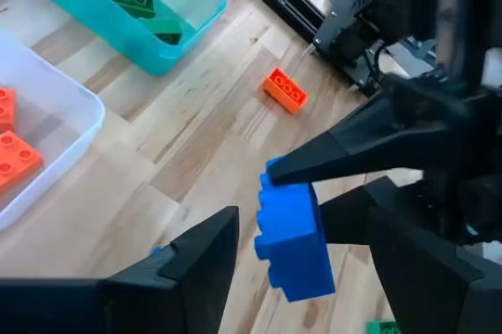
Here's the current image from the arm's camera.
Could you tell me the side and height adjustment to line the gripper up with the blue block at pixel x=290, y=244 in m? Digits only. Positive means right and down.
[-0.006, 0.013]
